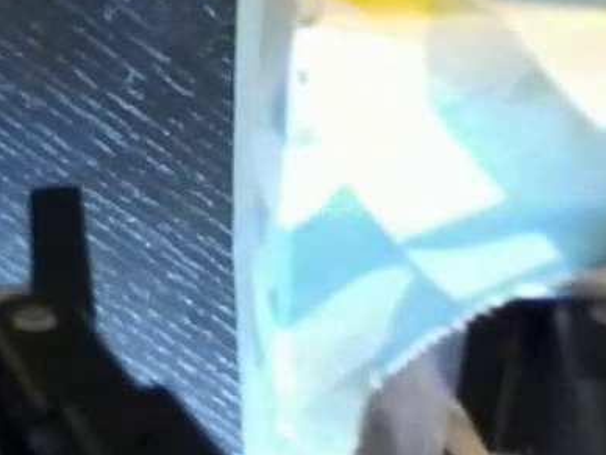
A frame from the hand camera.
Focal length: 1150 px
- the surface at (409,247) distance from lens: 13 cm
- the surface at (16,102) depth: 26 cm
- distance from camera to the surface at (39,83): 25 cm
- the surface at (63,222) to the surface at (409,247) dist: 5 cm
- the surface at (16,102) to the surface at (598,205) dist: 16 cm
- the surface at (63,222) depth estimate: 15 cm
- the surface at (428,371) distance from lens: 14 cm
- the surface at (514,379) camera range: 15 cm
